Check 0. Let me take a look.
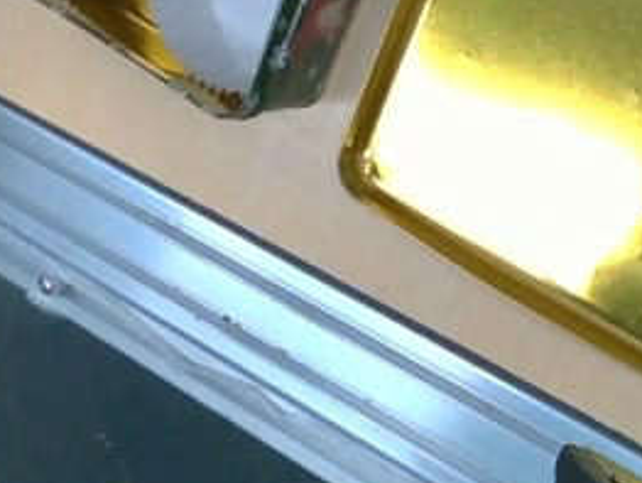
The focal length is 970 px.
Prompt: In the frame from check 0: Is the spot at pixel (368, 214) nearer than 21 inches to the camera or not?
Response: yes

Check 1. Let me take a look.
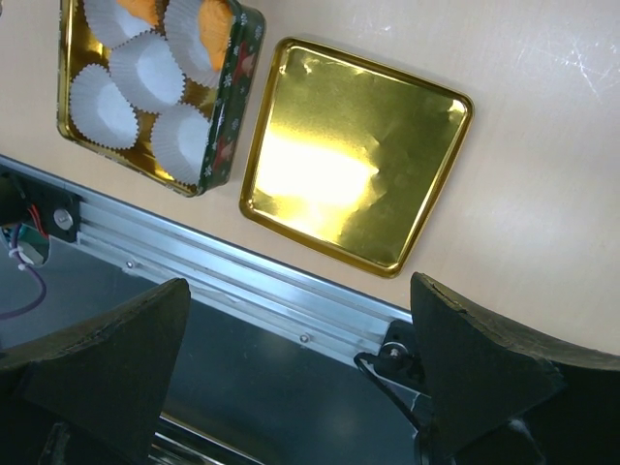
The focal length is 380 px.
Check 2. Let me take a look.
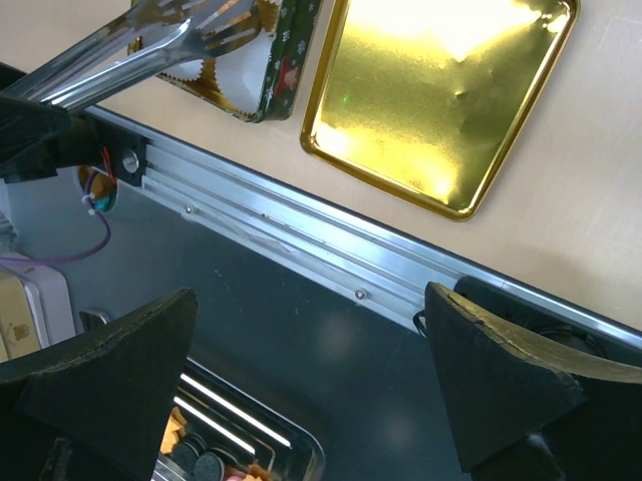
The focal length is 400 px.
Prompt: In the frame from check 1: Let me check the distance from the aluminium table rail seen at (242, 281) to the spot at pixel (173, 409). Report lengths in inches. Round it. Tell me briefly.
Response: Estimated: 10 inches.

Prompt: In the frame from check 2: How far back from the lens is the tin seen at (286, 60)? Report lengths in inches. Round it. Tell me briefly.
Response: 13 inches or so.

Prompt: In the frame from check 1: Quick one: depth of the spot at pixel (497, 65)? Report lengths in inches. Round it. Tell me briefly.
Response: 11 inches or so.

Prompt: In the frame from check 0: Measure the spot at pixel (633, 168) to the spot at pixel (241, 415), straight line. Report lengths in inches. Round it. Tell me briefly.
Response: About 8 inches, straight-line.

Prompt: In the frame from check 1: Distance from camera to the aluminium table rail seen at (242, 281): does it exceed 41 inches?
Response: no

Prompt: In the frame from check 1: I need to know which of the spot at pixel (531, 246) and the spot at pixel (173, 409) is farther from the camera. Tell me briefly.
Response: I'd go with the spot at pixel (173, 409).

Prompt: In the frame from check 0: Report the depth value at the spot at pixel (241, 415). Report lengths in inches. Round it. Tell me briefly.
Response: Roughly 18 inches.

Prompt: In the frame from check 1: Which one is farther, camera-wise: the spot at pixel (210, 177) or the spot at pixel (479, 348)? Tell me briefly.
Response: The spot at pixel (210, 177) is the farther one.

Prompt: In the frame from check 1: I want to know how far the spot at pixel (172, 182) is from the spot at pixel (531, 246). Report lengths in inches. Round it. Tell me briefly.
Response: Just about 13 inches.

